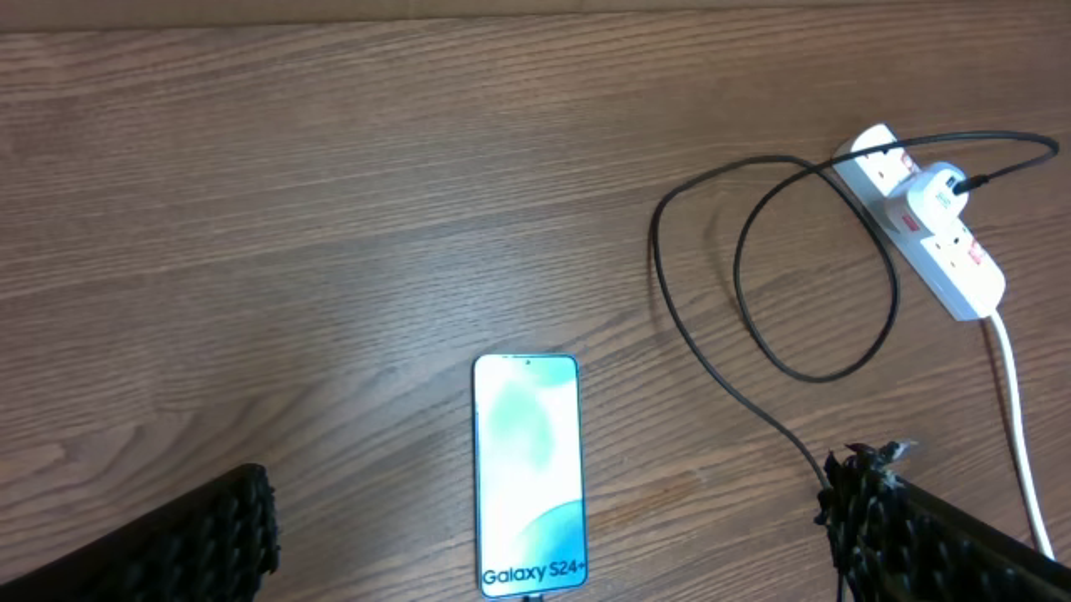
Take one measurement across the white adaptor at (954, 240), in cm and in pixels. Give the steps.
Real span ≈ 18.1 cm
Opposite edges: (877, 153), (1001, 293)
Span in pixels = √((1001 - 877)² + (293 - 153)²) = 187 px
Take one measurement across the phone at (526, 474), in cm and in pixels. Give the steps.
Real span ≈ 7.4 cm
Opposite edges: (475, 476), (581, 473)
Span in pixels = √((581 - 475)² + (476 - 473)²) = 106 px
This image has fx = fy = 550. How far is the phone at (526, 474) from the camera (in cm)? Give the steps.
Distance = focal length · real span / span in pixels = 550 · 7.4 / 106 = 38.4 cm
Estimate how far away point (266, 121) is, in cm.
37.0
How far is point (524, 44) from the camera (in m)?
0.44
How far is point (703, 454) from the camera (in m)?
0.42
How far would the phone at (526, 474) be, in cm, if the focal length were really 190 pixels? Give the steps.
Distance = focal length · real span / span in pixels = 190 · 7.4 / 106 = 13.3 cm
